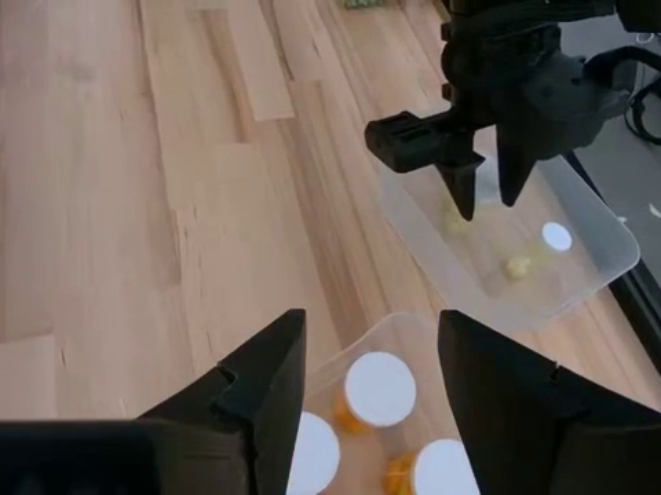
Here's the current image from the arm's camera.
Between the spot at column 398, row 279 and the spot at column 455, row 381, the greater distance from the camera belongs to the spot at column 398, row 279.
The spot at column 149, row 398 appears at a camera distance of 0.314 m.
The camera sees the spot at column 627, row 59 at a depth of 0.253 m.
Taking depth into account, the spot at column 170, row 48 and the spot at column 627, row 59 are 0.424 m apart.
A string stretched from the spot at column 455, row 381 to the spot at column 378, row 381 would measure 0.187 m.
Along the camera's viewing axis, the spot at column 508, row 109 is 0.276 m out.
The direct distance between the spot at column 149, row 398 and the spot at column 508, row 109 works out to 0.308 m.
